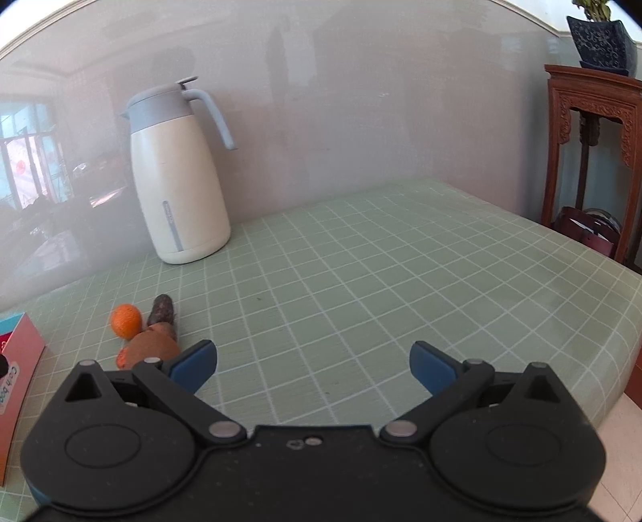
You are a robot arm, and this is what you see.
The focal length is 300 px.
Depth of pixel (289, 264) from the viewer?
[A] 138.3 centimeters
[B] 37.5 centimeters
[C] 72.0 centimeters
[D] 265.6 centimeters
[B] 37.5 centimeters
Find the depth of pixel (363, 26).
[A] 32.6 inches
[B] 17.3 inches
[B] 17.3 inches
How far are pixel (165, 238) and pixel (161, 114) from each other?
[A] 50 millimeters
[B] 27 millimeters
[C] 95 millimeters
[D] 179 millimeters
[D] 179 millimeters
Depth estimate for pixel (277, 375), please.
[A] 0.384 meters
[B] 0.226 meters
[B] 0.226 meters
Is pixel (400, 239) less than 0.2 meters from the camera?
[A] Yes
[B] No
[B] No
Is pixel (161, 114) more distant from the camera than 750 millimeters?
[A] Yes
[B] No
[B] No
